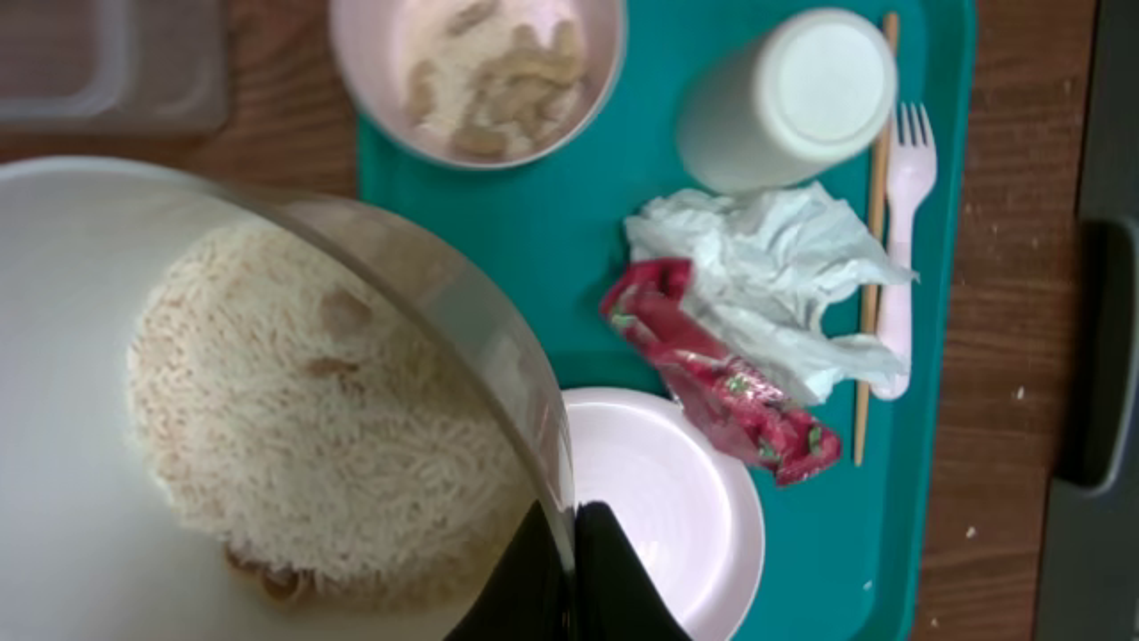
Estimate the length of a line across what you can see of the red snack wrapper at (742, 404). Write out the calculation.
Physical span ≈ 12.5 cm
Edge pixels: (629, 269), (804, 477)
Span in the image = √((804 - 629)² + (477 - 269)²) = 272 px
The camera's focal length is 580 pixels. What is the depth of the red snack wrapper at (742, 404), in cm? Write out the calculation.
Depth = focal length · physical span / span in the image = 580 · 12.5 / 272 = 26.7 cm
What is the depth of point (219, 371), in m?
0.11
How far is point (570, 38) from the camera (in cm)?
27.1
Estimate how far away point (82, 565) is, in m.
0.11
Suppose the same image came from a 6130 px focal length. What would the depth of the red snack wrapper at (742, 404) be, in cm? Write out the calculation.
Depth = focal length · physical span / span in the image = 6130 · 12.5 / 272 = 281.7 cm
